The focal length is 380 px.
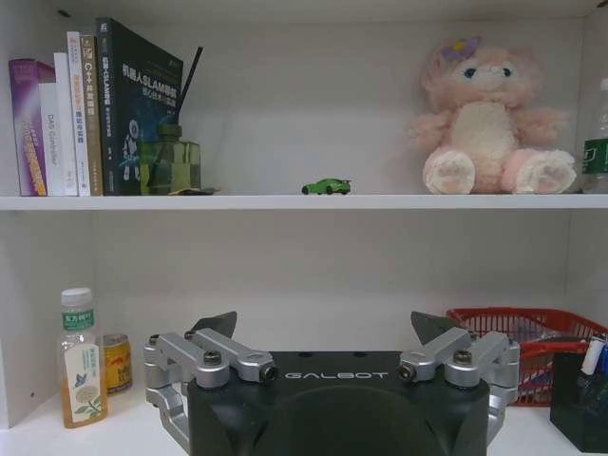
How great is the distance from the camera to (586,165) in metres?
0.598

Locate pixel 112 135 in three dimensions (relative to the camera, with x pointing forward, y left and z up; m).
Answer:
(0.552, 0.287, 0.146)

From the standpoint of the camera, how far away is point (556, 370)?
0.548 metres

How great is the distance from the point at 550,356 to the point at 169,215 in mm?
717

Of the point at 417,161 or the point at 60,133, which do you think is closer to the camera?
the point at 60,133

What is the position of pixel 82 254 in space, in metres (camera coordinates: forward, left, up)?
(0.723, 0.436, -0.041)

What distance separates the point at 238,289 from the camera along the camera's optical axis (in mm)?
764

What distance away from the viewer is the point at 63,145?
1.826 ft

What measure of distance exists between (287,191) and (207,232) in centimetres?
18.2

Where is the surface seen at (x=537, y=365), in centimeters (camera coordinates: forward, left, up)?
(58.3, -36.6, -20.9)

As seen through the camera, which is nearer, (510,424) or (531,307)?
(510,424)

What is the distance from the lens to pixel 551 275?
29.26 inches

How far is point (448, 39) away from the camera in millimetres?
695

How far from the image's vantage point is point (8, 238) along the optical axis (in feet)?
1.801

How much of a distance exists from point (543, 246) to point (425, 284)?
0.247 m

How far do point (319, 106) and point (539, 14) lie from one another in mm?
427

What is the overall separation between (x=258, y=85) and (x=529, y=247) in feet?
2.042

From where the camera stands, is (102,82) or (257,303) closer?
(102,82)

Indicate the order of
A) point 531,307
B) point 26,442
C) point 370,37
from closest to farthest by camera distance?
point 26,442 → point 370,37 → point 531,307

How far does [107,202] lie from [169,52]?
36.9 centimetres

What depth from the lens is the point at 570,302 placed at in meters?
0.726

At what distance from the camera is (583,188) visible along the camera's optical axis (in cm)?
61.1

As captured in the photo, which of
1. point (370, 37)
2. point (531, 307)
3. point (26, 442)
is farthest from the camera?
point (531, 307)
